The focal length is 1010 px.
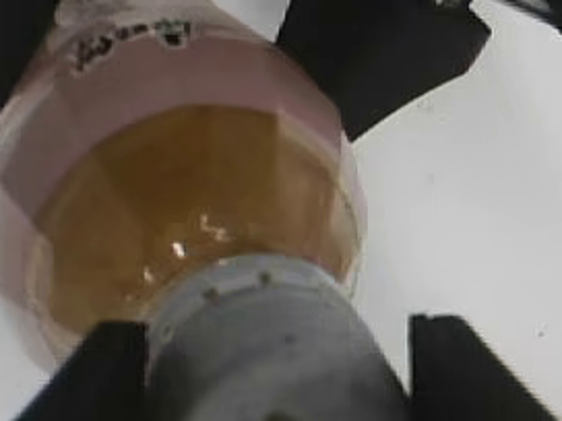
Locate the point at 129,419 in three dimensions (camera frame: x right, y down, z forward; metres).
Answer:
(-0.016, 0.022, 0.107)

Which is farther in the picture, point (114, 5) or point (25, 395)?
point (25, 395)

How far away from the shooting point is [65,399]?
98 mm

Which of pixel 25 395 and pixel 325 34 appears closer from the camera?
pixel 325 34

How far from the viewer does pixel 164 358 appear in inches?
4.38

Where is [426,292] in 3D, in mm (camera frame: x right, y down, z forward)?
(54, 30, 374)

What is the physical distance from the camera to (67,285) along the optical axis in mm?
132

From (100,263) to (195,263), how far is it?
13 millimetres

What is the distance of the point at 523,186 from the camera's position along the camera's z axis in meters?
0.372

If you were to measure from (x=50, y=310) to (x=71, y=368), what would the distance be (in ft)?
0.106

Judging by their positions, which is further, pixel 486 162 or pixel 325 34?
pixel 486 162

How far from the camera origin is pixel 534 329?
398 mm

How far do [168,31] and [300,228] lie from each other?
3.8cm

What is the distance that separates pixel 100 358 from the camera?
4.18 inches

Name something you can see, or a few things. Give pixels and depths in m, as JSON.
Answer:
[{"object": "bottle", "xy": [184, 170], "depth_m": 0.132}]

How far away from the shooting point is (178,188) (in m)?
0.130

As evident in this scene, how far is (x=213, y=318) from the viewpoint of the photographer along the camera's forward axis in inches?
4.33
